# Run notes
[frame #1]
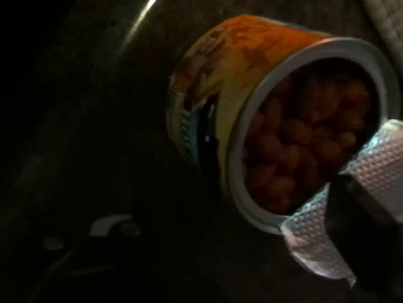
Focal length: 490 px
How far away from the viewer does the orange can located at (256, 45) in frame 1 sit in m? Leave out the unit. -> 0.198
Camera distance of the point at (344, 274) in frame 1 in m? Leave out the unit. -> 0.229
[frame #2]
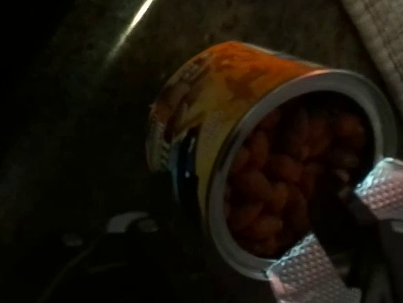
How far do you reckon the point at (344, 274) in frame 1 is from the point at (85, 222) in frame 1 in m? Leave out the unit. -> 0.127
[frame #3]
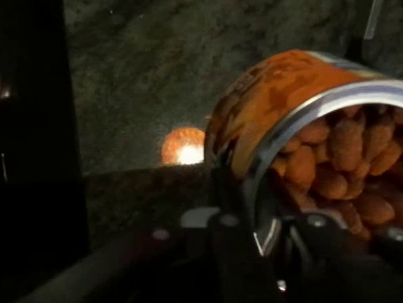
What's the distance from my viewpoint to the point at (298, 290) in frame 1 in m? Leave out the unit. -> 0.353
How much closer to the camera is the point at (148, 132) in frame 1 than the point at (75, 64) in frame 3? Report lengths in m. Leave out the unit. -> 0.130
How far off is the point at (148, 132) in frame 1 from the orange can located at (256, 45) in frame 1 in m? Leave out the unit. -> 0.070
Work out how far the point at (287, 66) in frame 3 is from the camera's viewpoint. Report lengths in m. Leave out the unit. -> 0.184
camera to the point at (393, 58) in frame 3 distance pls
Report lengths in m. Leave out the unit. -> 0.434
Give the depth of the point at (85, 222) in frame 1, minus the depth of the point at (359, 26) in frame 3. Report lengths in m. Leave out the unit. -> -0.146
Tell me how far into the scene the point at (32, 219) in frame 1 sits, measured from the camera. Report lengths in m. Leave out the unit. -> 0.232
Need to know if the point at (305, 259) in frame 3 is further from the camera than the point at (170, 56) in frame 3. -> No
